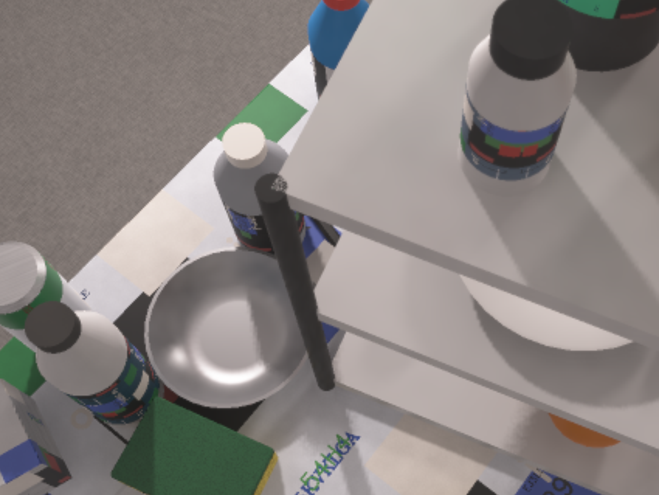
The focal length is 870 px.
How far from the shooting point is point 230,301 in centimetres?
73.7

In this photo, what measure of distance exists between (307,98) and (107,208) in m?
0.97

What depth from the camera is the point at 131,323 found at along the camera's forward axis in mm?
740

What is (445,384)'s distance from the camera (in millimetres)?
683

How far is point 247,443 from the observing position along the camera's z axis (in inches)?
26.01

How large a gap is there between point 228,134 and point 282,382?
193mm

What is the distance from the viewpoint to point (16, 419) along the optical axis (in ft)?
2.13

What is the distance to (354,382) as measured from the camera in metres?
0.69

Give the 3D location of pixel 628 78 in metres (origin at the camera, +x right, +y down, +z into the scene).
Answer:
(0.146, -0.083, 0.416)

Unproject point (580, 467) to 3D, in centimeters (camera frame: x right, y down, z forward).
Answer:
(19.1, 16.9, 64.8)

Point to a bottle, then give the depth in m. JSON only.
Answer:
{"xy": [517, 95], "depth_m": 0.329}

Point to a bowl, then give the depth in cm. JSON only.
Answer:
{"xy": [225, 329], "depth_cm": 72.7}

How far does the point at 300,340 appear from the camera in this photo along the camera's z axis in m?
0.71

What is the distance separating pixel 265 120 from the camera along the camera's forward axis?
812mm

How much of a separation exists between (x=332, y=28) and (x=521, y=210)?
0.33 meters
